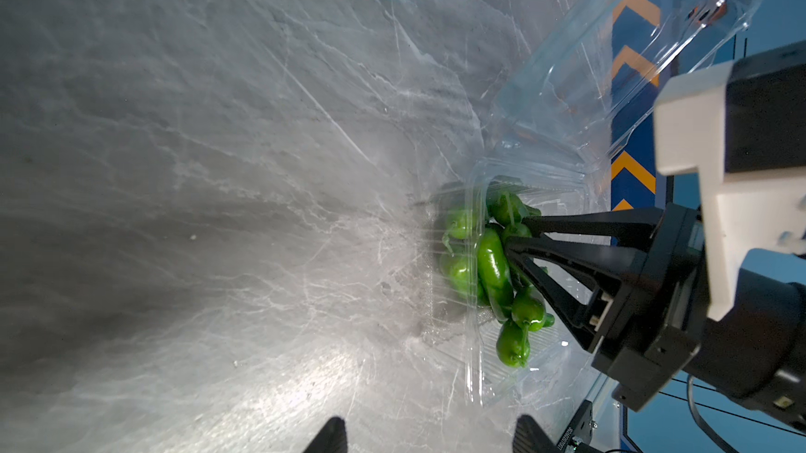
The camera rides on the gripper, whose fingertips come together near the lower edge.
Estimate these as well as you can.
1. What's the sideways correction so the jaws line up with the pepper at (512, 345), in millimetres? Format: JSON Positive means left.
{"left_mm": -52}
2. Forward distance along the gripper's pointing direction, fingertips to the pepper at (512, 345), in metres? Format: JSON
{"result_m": 0.096}
